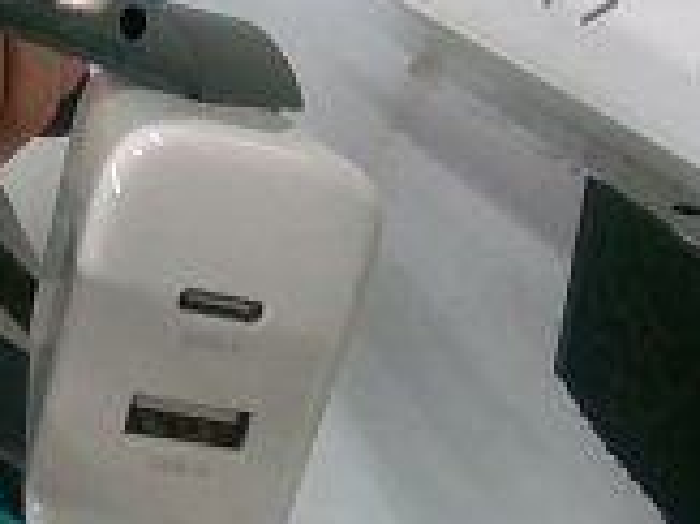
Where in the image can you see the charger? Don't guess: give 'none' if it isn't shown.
(195, 345)
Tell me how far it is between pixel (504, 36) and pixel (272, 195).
I'd say 13.3 centimetres.
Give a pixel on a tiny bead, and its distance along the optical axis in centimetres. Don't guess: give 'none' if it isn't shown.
none
